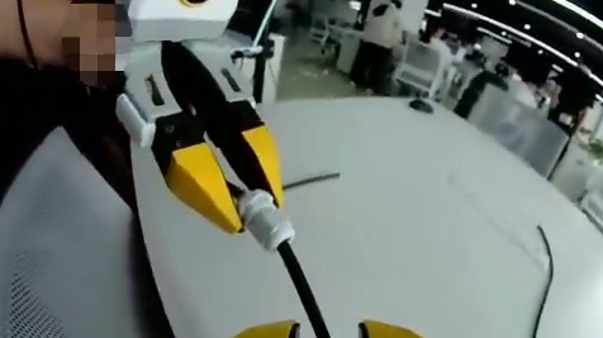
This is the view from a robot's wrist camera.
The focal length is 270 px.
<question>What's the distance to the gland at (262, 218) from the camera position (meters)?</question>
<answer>About 0.125 meters.</answer>
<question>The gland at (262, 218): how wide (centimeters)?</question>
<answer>My estimate is 1.8 centimeters.</answer>
